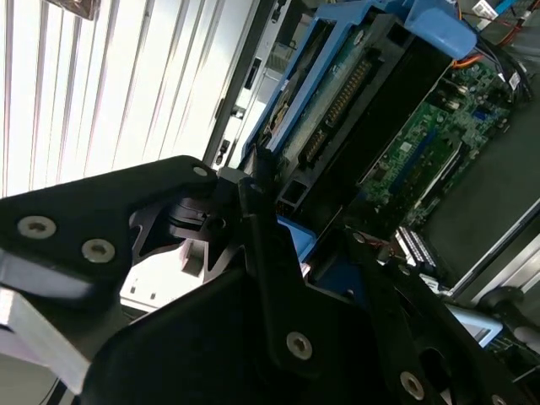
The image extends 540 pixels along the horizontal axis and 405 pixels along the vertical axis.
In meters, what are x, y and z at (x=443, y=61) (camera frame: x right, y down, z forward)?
(0.054, -0.043, 0.103)

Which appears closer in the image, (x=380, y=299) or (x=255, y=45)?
(x=380, y=299)

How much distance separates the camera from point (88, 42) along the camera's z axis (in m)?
0.430

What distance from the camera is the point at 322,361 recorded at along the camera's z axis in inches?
2.52

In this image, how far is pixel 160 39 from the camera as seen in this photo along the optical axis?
16.86 inches

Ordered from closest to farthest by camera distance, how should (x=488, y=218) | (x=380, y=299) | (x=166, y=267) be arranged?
(x=380, y=299) → (x=488, y=218) → (x=166, y=267)

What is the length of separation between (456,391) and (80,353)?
0.087m

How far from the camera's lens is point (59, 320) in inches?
2.41

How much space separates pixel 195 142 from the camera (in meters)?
0.497

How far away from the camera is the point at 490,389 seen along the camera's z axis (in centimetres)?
7.9

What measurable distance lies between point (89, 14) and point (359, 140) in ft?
1.426

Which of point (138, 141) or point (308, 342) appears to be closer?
point (308, 342)

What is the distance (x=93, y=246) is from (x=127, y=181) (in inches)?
1.03

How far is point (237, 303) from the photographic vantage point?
7.6 centimetres

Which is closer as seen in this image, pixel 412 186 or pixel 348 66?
pixel 348 66

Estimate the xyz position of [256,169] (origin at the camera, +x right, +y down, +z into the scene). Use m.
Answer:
(-0.005, -0.013, 0.140)

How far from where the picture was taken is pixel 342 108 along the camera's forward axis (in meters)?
0.116

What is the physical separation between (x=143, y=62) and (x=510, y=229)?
489 millimetres

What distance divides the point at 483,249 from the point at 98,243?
43.1 cm

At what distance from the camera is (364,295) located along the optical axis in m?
0.092

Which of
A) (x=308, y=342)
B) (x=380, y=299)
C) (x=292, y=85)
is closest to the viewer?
(x=308, y=342)

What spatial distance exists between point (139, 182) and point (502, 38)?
43.0 centimetres

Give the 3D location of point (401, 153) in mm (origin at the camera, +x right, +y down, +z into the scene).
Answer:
(191, -69, 481)
